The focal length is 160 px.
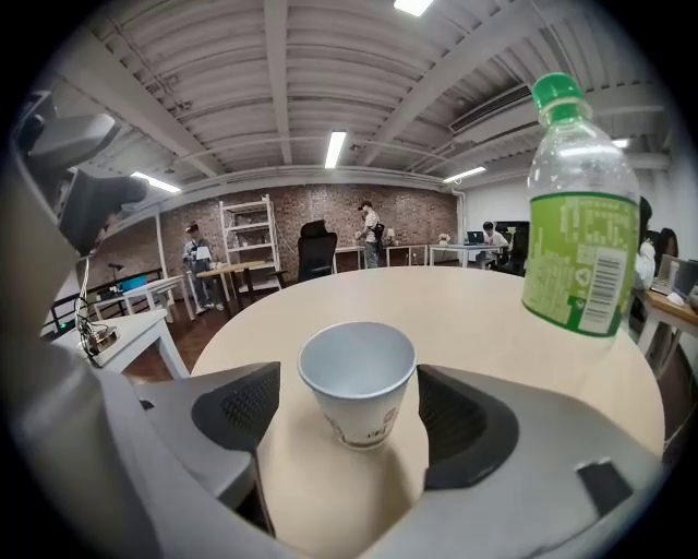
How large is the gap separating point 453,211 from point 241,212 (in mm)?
6416

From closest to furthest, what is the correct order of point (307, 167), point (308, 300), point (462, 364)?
1. point (462, 364)
2. point (308, 300)
3. point (307, 167)

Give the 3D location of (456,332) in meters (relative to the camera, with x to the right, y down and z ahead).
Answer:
(0.213, 0.102, 0.294)

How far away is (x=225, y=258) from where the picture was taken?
11.043 ft

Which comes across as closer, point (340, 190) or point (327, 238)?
point (327, 238)

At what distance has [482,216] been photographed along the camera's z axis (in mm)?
4201

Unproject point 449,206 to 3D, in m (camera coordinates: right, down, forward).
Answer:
(3.410, -2.625, 4.924)

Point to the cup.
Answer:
(357,384)

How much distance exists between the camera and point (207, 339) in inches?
63.40

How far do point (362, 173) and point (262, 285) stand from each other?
3.61 m

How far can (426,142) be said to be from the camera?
2740 mm

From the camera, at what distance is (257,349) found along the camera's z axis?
0.28 meters

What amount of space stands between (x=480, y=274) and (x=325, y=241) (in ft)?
4.35

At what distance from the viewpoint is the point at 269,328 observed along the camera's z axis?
360 mm

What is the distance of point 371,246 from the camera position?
10.184 feet

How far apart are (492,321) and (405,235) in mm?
4753

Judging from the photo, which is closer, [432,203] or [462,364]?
[462,364]

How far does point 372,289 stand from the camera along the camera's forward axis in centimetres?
57.4
